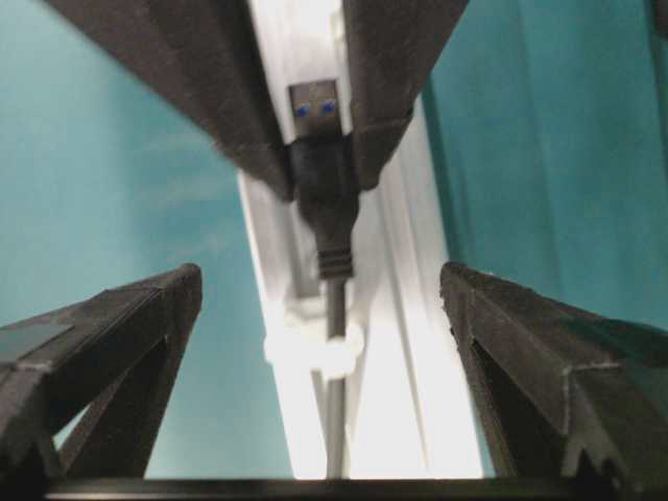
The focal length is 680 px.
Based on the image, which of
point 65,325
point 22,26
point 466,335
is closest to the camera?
point 65,325

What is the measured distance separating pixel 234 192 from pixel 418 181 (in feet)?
0.206

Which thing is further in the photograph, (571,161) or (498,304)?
(571,161)

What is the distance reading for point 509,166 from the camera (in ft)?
0.774

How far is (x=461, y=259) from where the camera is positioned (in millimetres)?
238

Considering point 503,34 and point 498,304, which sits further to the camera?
point 503,34

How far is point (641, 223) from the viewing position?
0.240 meters

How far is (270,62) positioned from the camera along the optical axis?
20.7 cm

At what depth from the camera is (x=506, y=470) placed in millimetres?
114

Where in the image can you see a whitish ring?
[312,353]

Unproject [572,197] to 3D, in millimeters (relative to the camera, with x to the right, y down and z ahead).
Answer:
(85, -22, 238)

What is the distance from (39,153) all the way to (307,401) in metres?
0.125

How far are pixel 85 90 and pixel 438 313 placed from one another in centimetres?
14.1

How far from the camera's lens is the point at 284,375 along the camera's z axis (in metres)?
0.237

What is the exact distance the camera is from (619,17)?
9.15 inches

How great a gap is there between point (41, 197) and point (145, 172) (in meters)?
0.037

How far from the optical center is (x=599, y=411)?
76 millimetres

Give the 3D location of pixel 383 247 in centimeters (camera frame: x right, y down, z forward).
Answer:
(1.8, -0.4, 22.9)
